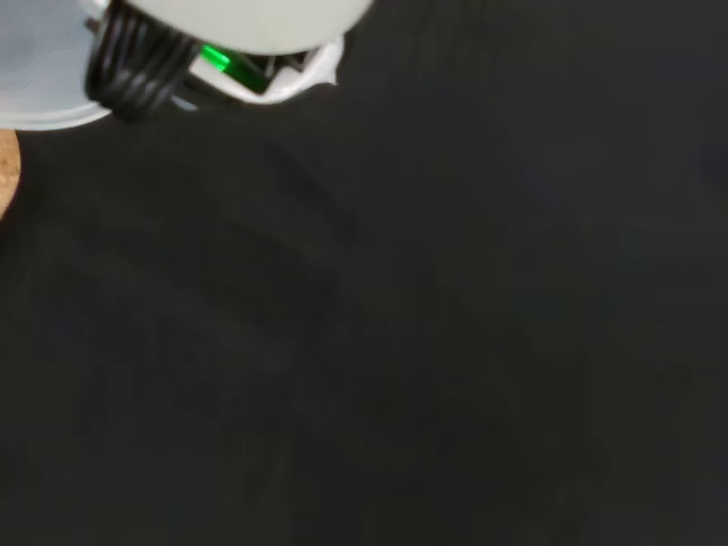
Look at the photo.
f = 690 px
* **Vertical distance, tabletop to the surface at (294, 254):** 0 cm
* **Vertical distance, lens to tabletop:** 31 cm
